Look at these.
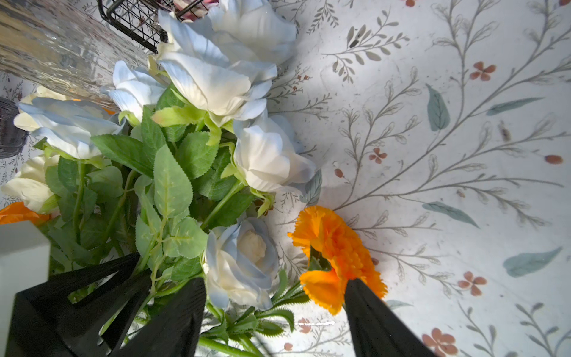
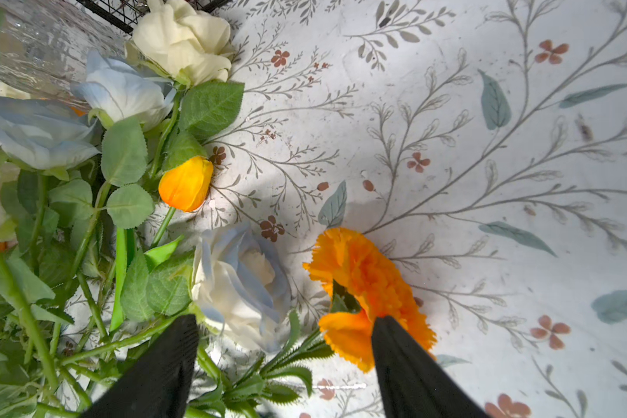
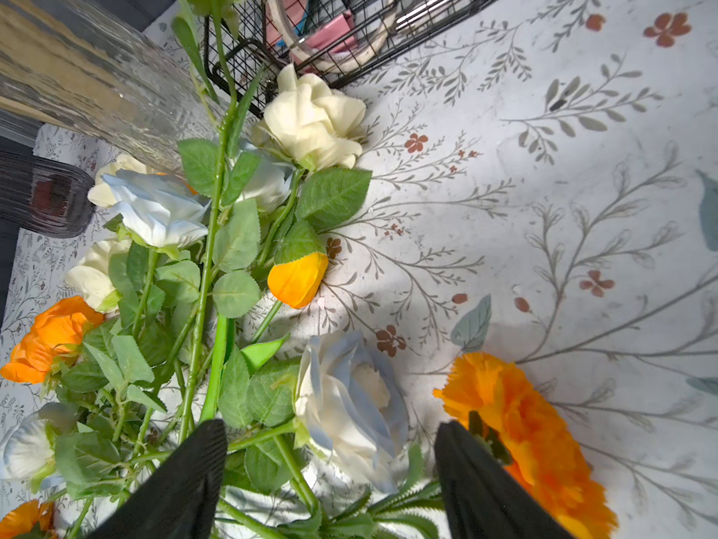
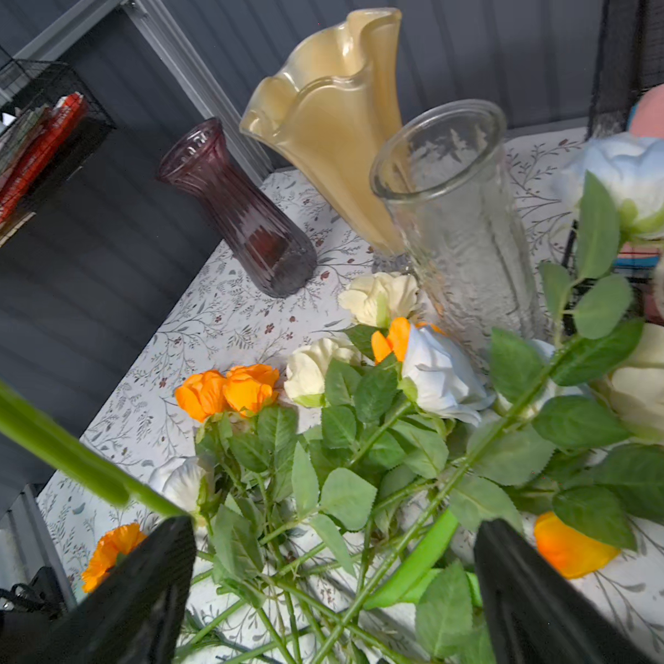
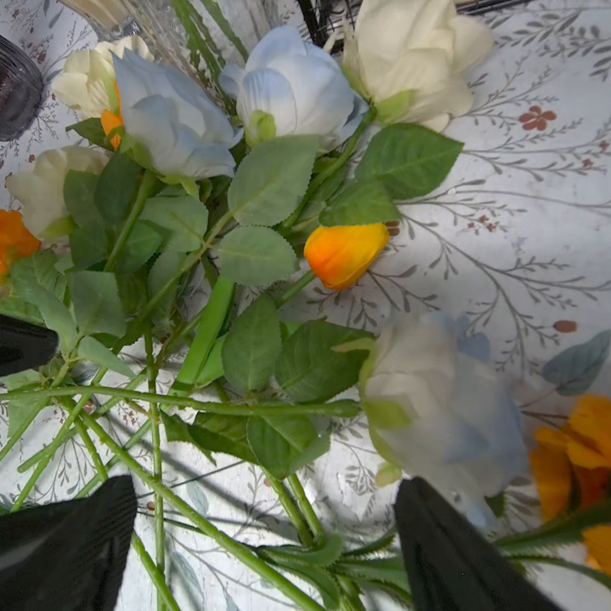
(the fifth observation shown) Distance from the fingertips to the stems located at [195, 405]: 103 mm.
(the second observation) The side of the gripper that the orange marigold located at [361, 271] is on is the right.
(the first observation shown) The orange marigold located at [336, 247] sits 54 mm from the gripper's fingertips.
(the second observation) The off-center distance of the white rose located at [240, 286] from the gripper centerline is 28 mm to the left.
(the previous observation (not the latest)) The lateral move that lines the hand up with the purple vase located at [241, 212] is 120 mm to the left.
